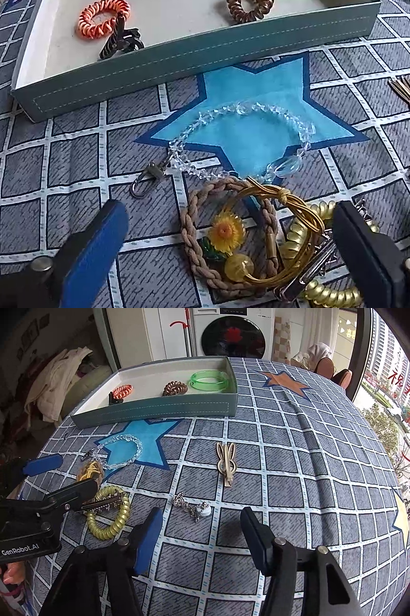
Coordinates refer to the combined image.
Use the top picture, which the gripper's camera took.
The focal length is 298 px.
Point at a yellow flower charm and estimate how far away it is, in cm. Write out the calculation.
Position in the image: (225, 233)
Opposite edges: (211, 225), (244, 241)
Span in pixels = sqrt((244 - 211)^2 + (241 - 225)^2) = 37 px
Physical span: about 1.7 cm
Depth = focal length * physical span / span in pixels = 298 * 1.7 / 37 = 13.7 cm
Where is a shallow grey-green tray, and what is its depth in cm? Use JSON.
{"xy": [196, 53], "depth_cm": 19.0}
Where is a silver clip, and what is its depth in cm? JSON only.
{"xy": [304, 277], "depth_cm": 11.3}
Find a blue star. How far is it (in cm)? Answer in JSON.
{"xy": [258, 102], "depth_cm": 19.1}
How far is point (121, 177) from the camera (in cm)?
16.0
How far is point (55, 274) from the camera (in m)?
0.063
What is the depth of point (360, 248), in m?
0.080
